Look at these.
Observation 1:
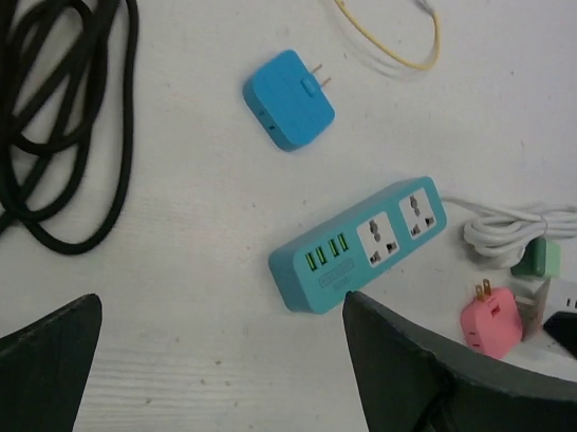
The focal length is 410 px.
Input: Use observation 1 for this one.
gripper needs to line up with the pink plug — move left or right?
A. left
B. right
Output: B. right
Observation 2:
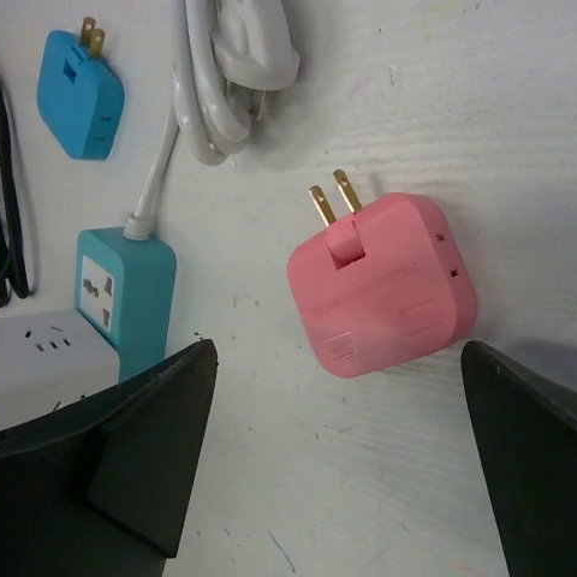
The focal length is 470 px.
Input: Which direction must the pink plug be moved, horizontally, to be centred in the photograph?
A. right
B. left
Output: B. left
